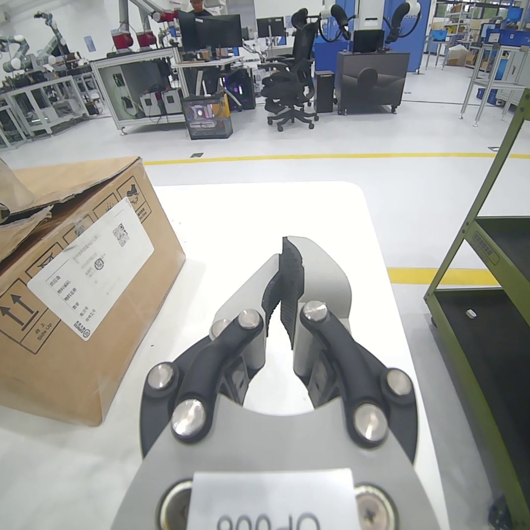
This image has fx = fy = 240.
Input: Give the horizontal direction the white label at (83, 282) has to move in to be centred in the image.
Output: right
Input: Taking the green metal cart as the fixed target, in which direction, right or left, must the white label travel within the frame?
Output: right
Input: The white label doesn't move, so does the green metal cart have to travel farther from the camera or closer to the camera to get to it?
Output: closer
Input: To put the green metal cart at the white label, which way in the frame must it move? Answer with up or down.
Output: up
